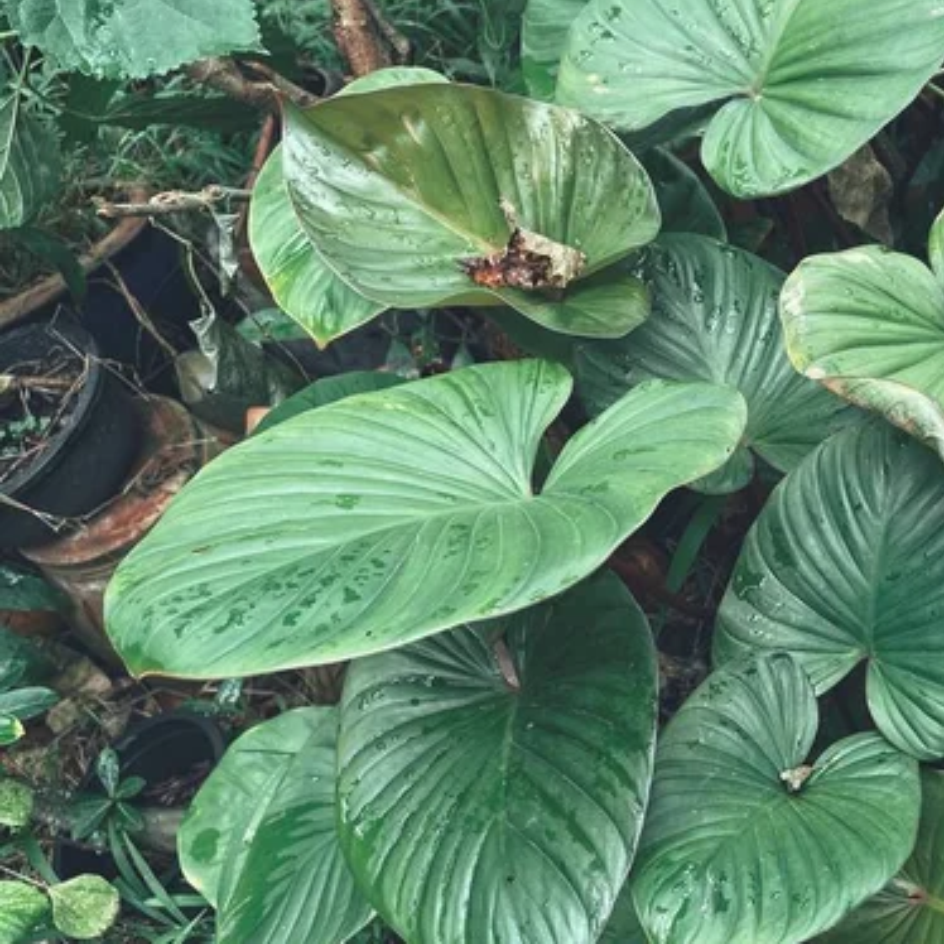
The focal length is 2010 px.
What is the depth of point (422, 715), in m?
0.917
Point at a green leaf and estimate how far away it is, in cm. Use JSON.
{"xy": [400, 518], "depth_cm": 85.3}
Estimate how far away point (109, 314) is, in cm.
147.2
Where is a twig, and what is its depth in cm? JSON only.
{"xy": [172, 203], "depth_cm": 115.3}
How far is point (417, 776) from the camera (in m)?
0.894
